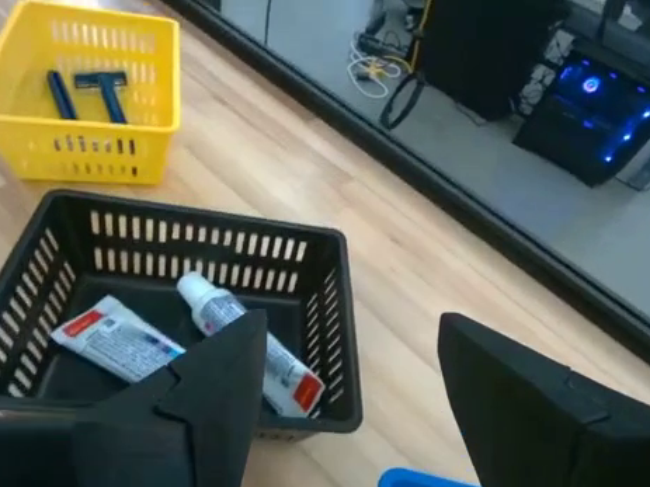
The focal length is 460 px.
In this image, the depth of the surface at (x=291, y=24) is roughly 2.60 m.
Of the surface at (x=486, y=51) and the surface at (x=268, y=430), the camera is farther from the surface at (x=486, y=51).
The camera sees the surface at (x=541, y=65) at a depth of 2.14 m.
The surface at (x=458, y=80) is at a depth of 2.24 m.
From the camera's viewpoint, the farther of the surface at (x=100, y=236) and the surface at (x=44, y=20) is the surface at (x=44, y=20).
